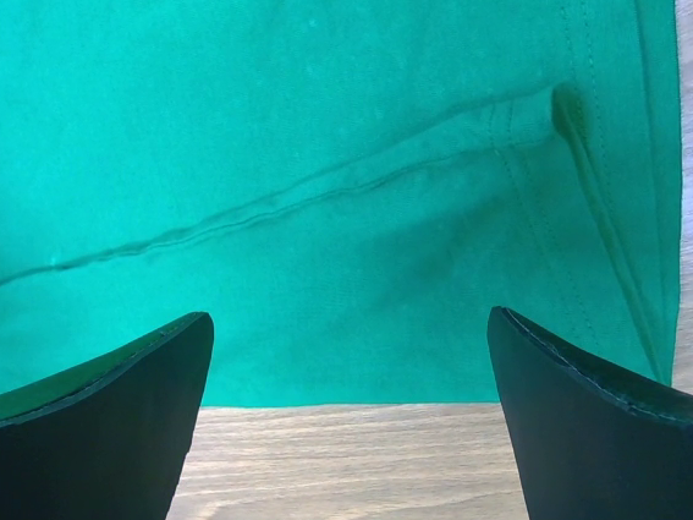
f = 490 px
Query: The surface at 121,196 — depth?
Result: 25.1cm
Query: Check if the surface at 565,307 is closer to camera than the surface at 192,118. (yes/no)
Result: yes
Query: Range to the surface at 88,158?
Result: 25.0cm
